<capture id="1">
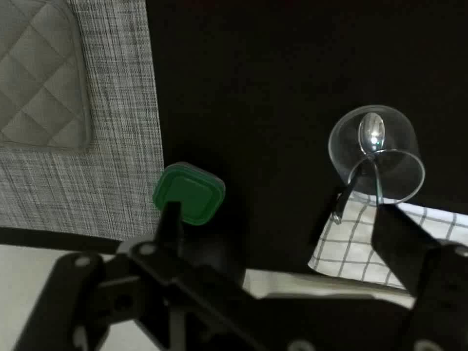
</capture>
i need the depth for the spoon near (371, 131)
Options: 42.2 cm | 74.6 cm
42.2 cm
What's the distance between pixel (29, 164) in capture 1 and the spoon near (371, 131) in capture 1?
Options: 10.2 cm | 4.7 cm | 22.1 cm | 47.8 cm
47.8 cm
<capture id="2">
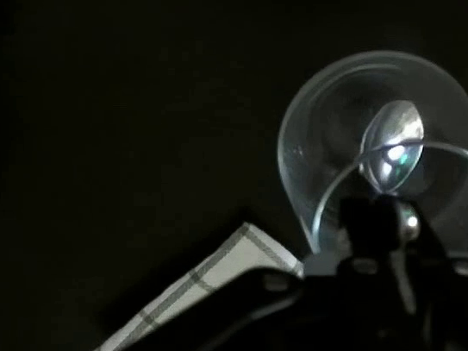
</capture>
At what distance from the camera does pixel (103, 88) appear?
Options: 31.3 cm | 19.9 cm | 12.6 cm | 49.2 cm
31.3 cm
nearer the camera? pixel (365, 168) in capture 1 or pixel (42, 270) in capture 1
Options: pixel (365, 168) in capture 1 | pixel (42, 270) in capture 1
pixel (365, 168) in capture 1
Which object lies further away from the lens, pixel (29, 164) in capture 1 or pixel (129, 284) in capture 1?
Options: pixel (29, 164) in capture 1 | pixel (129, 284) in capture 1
pixel (29, 164) in capture 1
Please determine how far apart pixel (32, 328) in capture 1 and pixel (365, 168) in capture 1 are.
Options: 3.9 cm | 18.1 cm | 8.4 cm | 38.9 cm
38.9 cm
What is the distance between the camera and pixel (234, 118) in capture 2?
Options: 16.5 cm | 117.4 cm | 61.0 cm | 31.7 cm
31.7 cm
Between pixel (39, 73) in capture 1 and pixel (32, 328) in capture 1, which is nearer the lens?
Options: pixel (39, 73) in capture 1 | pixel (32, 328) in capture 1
pixel (32, 328) in capture 1
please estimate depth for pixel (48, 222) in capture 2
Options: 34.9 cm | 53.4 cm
34.9 cm
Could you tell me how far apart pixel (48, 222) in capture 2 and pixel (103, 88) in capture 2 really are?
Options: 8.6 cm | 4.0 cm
8.6 cm
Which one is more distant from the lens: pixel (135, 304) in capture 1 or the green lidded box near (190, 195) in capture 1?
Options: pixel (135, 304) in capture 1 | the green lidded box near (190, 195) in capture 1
the green lidded box near (190, 195) in capture 1
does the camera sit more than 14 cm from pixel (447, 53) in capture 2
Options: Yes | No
Yes
